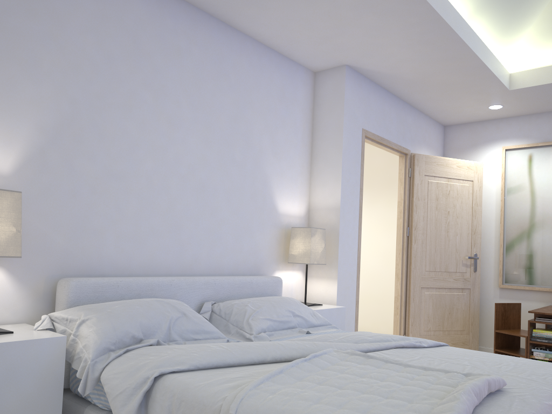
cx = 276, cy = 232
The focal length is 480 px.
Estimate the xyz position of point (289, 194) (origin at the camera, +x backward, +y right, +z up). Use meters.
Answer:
(-3.73, 0.11, 0.30)

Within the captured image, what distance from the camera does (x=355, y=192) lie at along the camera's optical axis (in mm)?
3915

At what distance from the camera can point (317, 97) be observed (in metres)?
3.95

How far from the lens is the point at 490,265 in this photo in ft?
16.4

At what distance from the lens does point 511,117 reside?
4.95 meters

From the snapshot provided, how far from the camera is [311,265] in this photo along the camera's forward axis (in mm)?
3882

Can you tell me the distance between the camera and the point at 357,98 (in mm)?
3934

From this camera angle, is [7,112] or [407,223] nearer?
[7,112]

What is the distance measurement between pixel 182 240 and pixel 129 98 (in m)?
0.87

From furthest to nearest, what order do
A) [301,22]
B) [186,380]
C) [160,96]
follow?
[301,22], [160,96], [186,380]

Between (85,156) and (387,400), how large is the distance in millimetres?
1879

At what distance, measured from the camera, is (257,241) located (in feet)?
11.3

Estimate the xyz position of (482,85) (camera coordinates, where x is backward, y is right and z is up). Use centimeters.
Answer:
(-410, 178, 127)

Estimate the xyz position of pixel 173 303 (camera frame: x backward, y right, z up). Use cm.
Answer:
(-238, -51, -35)

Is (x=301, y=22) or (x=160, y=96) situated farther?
(x=301, y=22)

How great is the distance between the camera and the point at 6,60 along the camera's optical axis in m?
2.16

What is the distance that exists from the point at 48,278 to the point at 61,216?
1.01ft

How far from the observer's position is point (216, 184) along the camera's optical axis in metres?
3.14

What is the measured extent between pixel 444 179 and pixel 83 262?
3.63m

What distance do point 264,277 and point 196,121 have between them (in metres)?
1.13

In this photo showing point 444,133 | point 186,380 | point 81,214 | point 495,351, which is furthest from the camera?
point 444,133

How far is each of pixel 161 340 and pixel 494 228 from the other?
158 inches
